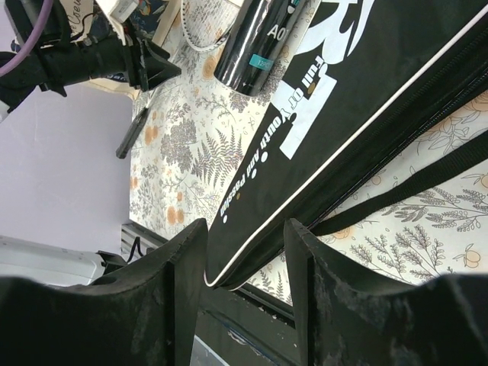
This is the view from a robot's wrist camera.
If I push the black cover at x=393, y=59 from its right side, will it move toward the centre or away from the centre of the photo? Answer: toward the centre
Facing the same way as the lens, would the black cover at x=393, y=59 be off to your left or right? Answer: right
